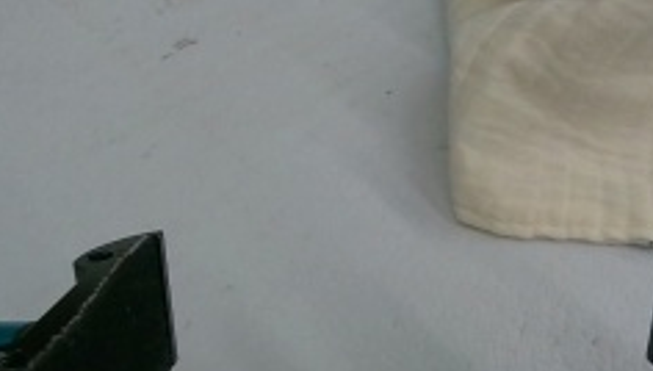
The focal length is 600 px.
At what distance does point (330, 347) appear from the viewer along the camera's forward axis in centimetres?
14.5

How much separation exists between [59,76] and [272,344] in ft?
0.467

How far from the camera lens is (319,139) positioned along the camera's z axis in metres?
0.195

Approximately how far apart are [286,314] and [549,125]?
91mm

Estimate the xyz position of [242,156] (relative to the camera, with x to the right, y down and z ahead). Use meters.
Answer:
(-0.026, -0.009, 0.192)

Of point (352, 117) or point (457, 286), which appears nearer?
point (457, 286)

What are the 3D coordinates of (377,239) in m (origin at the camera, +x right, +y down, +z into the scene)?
(0.014, 0.015, 0.166)

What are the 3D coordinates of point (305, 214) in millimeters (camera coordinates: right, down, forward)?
(-6, 9, 174)

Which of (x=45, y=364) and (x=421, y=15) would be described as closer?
(x=45, y=364)

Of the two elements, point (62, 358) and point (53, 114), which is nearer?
point (62, 358)

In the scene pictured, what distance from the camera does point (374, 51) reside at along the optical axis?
22.6 centimetres

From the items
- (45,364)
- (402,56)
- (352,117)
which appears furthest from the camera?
(402,56)

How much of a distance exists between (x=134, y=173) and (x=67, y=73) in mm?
64

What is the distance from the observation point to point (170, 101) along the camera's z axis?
21.4 centimetres

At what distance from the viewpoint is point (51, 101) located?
8.61 inches

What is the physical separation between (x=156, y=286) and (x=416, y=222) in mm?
89

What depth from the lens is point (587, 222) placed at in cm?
16.5

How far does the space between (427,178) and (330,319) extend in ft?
0.183

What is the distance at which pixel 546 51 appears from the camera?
6.26 inches

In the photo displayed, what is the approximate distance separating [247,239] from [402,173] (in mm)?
51

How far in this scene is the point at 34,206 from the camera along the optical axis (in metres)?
0.184

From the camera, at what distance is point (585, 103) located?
16.9cm

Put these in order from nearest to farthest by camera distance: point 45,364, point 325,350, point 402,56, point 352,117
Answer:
1. point 45,364
2. point 325,350
3. point 352,117
4. point 402,56
